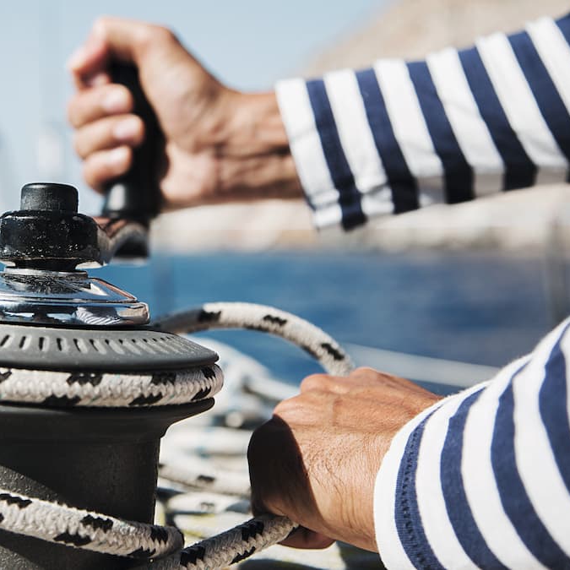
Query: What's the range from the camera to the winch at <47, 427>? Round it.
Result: roughly 49 cm
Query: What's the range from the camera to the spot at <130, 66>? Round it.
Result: roughly 89 cm
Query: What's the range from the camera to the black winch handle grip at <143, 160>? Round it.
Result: roughly 89 cm
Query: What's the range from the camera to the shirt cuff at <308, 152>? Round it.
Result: roughly 86 cm
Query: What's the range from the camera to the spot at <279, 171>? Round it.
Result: roughly 89 cm
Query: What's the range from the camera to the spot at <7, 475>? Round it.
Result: roughly 50 cm
